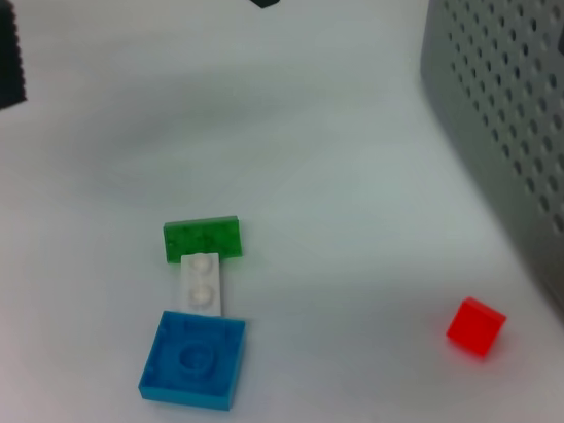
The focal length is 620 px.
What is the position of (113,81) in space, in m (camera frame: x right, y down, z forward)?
(-0.096, -0.074, 0.355)

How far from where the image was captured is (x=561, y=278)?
0.776 ft

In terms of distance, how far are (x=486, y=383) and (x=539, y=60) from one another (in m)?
0.12

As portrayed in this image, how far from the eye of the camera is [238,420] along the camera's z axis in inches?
8.60

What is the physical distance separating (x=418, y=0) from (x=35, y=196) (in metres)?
0.27

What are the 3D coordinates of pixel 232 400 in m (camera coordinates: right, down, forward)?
(-0.018, 0.067, 0.223)

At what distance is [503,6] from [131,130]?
0.19 meters

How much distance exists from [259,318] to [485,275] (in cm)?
9.5

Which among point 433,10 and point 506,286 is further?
point 433,10

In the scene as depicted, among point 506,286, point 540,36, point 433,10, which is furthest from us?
point 433,10

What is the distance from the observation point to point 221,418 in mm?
219

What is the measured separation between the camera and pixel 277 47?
37.8cm

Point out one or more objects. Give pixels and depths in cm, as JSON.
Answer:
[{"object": "blue block", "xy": [194, 359], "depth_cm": 22.2}]

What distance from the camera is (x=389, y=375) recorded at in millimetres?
231

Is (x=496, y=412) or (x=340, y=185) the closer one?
(x=496, y=412)

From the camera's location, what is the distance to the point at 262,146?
1.038ft

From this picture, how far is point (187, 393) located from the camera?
0.21 metres

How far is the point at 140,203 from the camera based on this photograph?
11.40 inches
